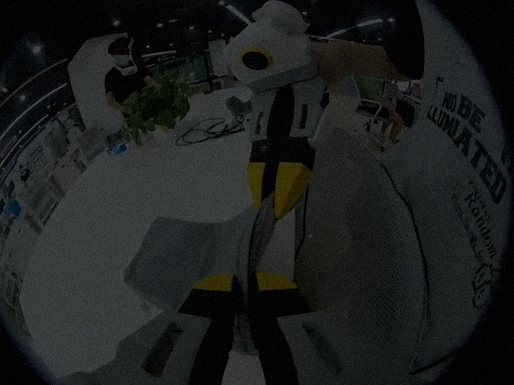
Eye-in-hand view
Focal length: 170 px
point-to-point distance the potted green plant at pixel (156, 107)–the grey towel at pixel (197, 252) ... 60.6cm
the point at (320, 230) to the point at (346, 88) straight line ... 544.3cm
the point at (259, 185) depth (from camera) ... 15.3cm
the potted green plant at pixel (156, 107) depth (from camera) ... 55.3cm
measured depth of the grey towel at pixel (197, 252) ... 29.6cm
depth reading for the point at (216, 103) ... 107.4cm
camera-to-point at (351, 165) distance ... 25.1cm
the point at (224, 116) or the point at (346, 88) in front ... the point at (224, 116)
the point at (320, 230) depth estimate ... 28.2cm
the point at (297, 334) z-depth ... 4.5cm
